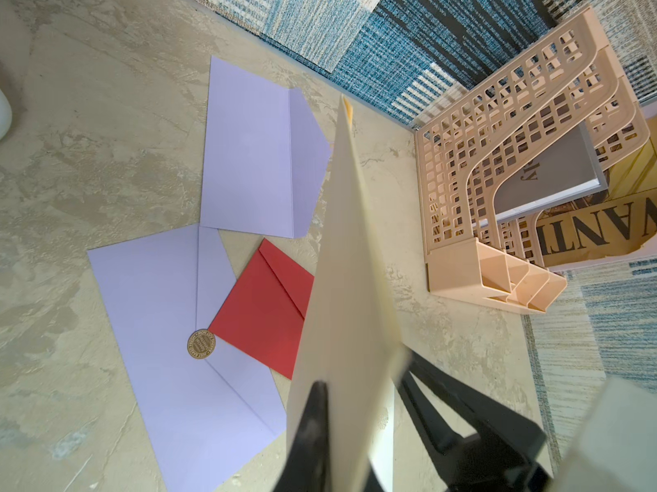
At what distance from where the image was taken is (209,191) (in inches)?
11.90

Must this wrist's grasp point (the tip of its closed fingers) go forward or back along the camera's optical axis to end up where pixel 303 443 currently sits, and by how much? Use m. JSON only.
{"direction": "back", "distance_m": 0.027}

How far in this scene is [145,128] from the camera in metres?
0.284

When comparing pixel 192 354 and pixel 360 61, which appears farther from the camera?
pixel 360 61

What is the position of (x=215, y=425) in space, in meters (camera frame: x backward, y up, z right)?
(-0.254, -0.152, -0.102)

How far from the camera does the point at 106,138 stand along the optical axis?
10.34 inches

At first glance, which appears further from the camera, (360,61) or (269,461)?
(360,61)

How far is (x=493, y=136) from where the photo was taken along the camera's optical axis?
420mm

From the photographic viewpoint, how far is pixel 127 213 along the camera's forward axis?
257 mm

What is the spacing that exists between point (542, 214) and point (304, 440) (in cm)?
66.9

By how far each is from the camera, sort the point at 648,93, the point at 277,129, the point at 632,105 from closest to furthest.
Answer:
the point at 277,129, the point at 632,105, the point at 648,93

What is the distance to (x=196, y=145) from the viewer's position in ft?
1.011

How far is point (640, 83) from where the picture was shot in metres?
0.499

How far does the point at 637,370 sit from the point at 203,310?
2.436 feet

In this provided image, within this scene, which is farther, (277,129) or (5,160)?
(277,129)

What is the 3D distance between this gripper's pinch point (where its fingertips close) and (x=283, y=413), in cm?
22.8

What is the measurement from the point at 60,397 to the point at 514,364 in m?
0.671

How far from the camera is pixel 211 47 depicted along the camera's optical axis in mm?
349

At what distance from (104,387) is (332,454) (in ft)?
0.791

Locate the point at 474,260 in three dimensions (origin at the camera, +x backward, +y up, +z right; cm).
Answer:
(-40.6, -1.9, 21.6)

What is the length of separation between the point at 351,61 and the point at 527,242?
1.586 feet

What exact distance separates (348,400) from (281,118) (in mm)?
382

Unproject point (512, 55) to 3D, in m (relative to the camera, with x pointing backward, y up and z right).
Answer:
(-0.450, 0.301, 0.309)

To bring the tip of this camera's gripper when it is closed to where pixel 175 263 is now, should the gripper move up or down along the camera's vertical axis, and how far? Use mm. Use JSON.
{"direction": "up", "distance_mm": 33}

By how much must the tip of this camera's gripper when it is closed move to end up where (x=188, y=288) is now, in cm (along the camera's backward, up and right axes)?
(-17.2, 1.0, -13.6)

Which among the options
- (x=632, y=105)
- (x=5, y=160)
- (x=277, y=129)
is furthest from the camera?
(x=632, y=105)

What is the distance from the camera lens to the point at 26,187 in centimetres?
22.4
